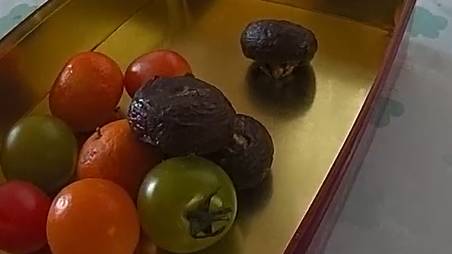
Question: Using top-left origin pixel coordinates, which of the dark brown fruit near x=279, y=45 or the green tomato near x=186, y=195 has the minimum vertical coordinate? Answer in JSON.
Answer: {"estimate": "the dark brown fruit"}

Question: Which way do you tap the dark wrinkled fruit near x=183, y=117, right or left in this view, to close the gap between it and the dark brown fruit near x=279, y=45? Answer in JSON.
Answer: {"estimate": "right"}

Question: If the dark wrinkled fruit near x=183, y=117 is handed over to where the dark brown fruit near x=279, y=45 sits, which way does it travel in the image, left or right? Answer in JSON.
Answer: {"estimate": "right"}

